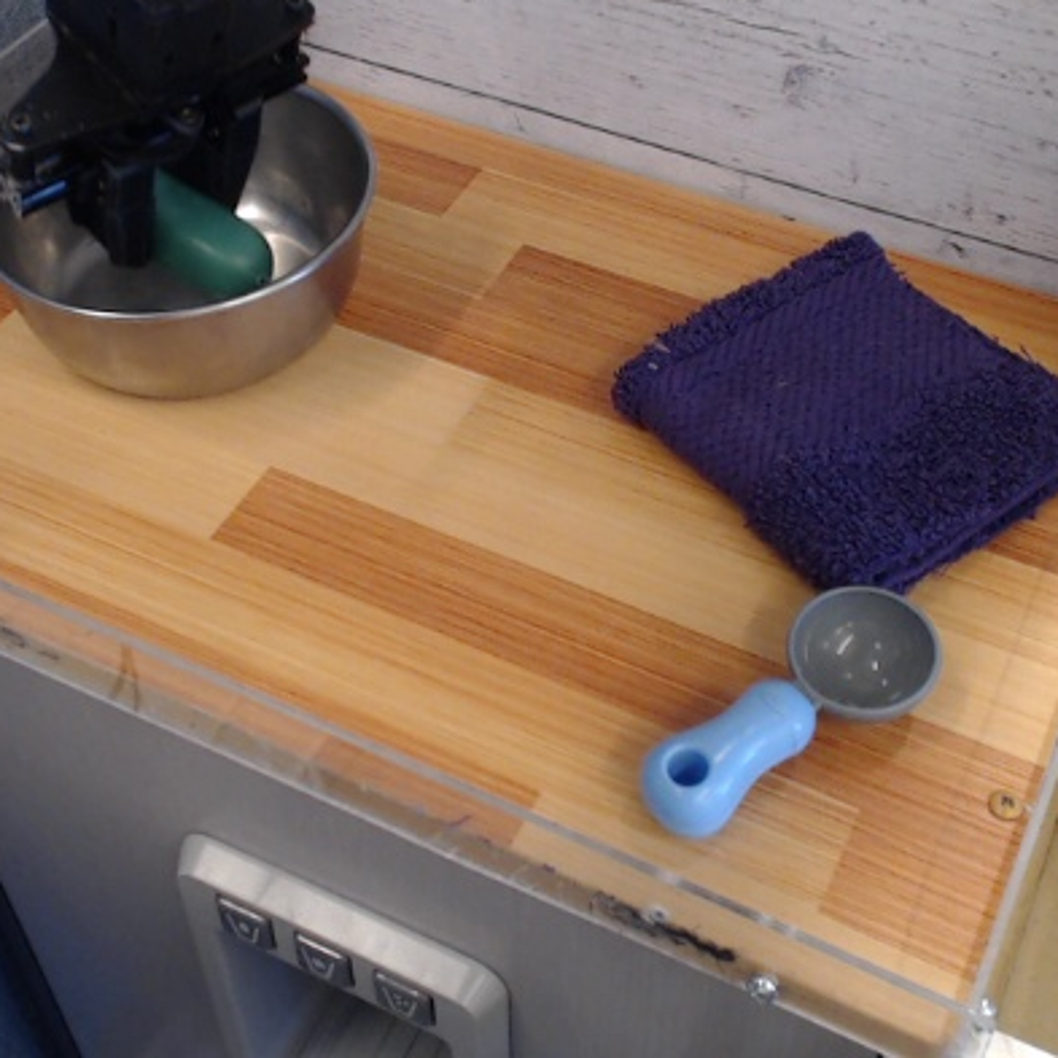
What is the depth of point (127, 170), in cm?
44.7
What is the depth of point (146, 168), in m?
0.452
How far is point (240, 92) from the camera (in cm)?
47.0
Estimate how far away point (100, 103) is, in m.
0.436
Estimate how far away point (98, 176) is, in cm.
44.7
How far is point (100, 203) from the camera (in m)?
0.454
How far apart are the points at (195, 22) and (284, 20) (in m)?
0.048
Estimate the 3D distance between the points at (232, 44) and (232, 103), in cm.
1.9
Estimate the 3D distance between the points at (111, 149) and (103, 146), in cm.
0.2
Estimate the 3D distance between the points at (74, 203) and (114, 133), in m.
0.044
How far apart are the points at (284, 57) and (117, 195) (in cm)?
7.1
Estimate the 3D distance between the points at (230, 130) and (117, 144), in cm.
3.7
